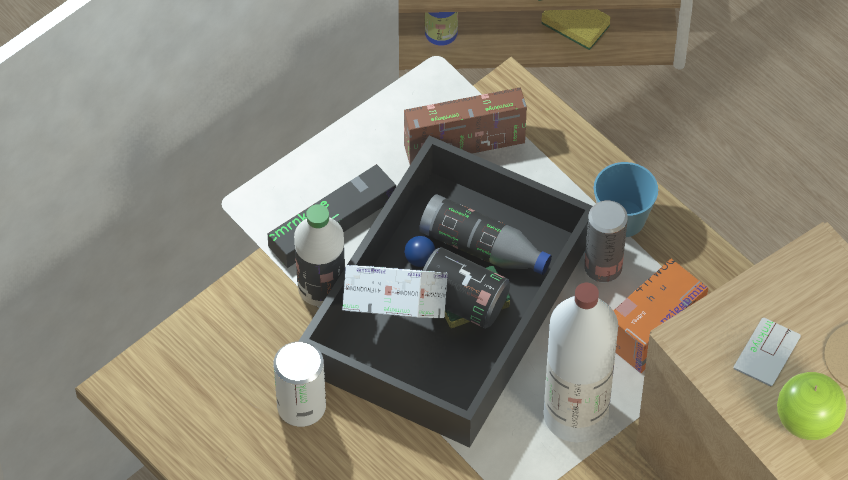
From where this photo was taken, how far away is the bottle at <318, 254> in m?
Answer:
3.97 m
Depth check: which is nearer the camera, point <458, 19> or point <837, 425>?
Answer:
point <837, 425>
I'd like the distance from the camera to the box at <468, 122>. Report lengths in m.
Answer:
4.15 m
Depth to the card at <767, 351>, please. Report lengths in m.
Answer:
3.69 m
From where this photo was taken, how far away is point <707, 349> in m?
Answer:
3.69 m
